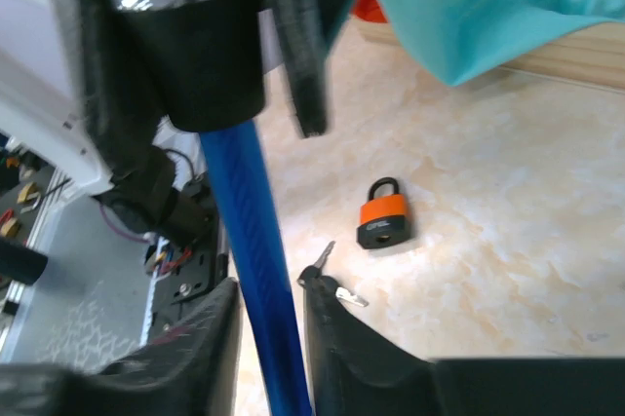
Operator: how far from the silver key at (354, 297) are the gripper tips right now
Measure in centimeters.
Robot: roughly 23.6 cm
